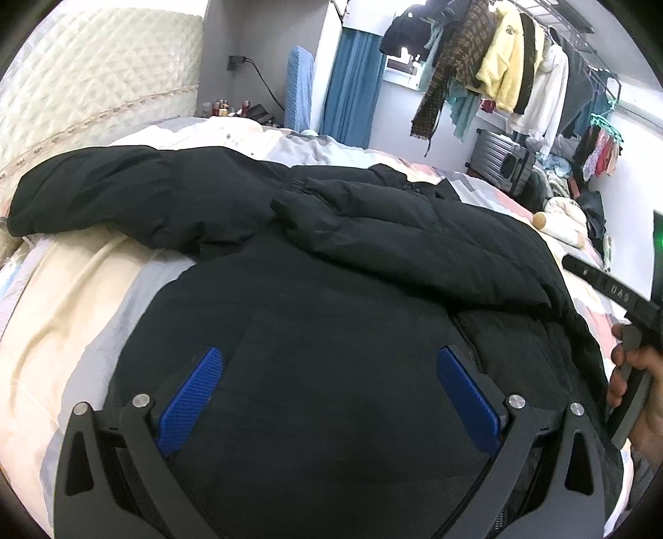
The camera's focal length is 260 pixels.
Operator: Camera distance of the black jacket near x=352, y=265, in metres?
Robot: ~0.250 metres.
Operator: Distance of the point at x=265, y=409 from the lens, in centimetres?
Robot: ~13.2 centimetres.
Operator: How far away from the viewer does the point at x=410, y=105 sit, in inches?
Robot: ~65.5 inches.
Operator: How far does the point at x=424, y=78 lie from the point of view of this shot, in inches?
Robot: ~43.4 inches.
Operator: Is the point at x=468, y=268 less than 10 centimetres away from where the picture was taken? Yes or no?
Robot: No.
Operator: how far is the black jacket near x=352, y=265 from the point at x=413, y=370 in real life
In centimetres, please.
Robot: ~11.8 centimetres.
